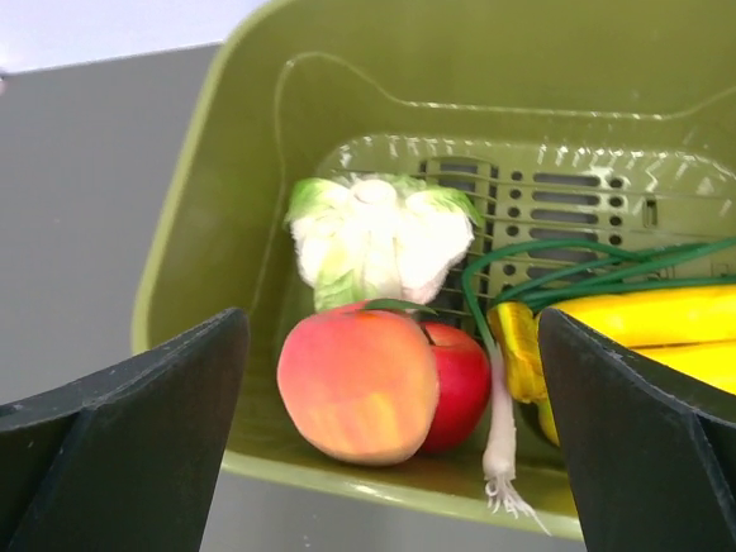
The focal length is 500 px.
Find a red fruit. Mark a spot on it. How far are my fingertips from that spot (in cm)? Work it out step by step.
Where the fingertips would meet: at (392, 319), depth ≈ 14.9 cm
Red fruit: at (463, 365), depth ≈ 27.5 cm
Ahead = object depth - fingertip depth = 27.5 - 14.9 = 12.6 cm
Right of the fingertips ≈ 3.6 cm
Down from the fingertips ≈ 4.2 cm
Distance = sqrt(ahead^2 + right^2 + down^2) = sqrt(12.6^2 + 3.6^2 + 4.2^2) = 13.8 cm
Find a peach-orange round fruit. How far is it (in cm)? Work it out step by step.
Pixel: (356, 374)
Edges: (339, 458), (375, 310)
Size in pixels = sqrt((375 - 339)^2 + (458 - 310)^2) = 152 px
True size ≈ 7.2 cm
Distance from the camera = focal length * true size / size in pixels = 500 * 7.2 / 152 = 23.7 cm
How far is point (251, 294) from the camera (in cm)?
33.2
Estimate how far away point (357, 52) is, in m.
0.34
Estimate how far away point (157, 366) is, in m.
0.10
